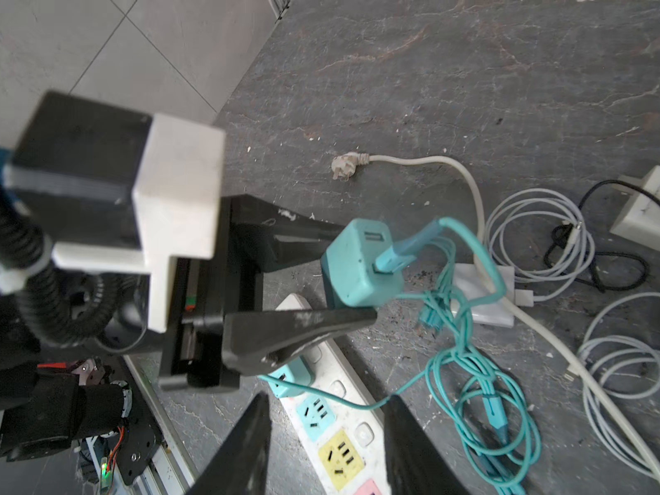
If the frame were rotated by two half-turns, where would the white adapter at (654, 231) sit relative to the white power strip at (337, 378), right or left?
Right

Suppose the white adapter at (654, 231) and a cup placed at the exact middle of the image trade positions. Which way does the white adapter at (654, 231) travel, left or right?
Left

